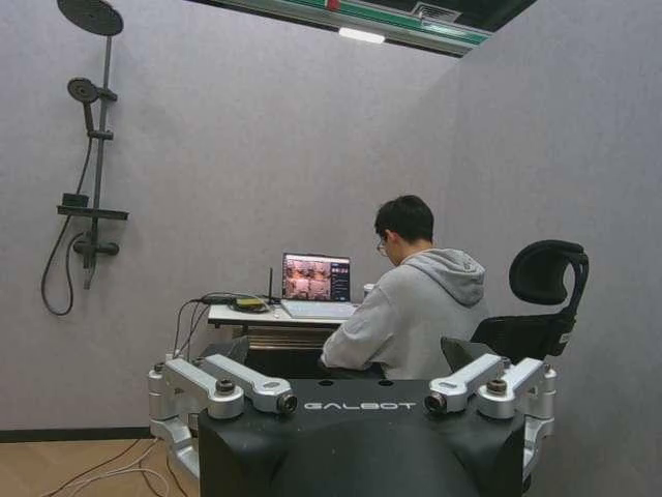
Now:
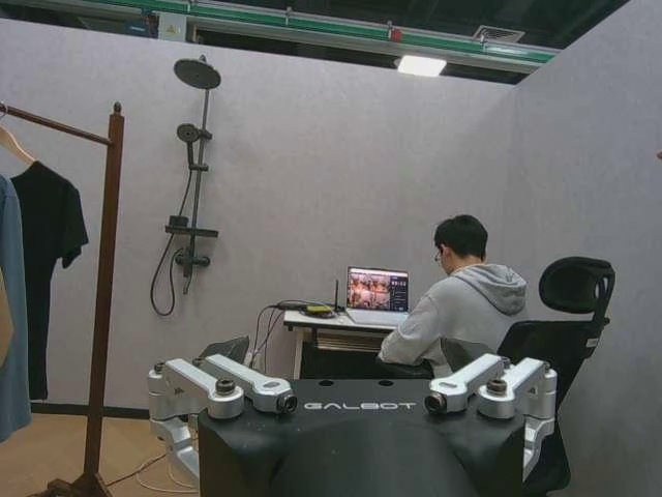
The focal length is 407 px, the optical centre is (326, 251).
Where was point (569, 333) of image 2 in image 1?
[540, 329]
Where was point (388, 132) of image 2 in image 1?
[327, 102]
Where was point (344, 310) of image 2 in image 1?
[280, 302]
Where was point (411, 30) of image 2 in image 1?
[348, 0]
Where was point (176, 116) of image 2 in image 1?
[68, 69]
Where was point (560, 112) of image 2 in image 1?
[509, 86]
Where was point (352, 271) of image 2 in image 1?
[287, 258]
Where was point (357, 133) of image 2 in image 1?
[292, 101]
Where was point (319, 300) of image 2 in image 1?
[249, 292]
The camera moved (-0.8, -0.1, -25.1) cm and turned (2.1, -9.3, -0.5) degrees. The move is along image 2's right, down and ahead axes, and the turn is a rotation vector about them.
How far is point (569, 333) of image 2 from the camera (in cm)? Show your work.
Match in image 1: (540, 329)
Lens distortion: small
Corrected for the turn = (540, 329) rotated by (-2.1, 9.3, 0.5) degrees = (635, 356)
Disparity in x = 635 - 569 = 66 px
Pixels from centre = 635 - 326 = 309 px
Depth = (focal length × move right - pixels from centre × move ahead) / disparity = (407 × (-0.8) - 309 × (-25.1)) / 66 = (-325.6 - (-7755.9)) / 66 = 7430.3 / 66 = 112.6 cm
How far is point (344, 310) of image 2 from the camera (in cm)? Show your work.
Match in image 1: (280, 302)
Lens distortion: small
Corrected for the turn = (280, 302) rotated by (-2.1, 9.3, 0.5) degrees = (346, 317)
Disparity in y = 317 - 310 = 7 px, too small to triangulate
Depth ≈ 215.9 cm
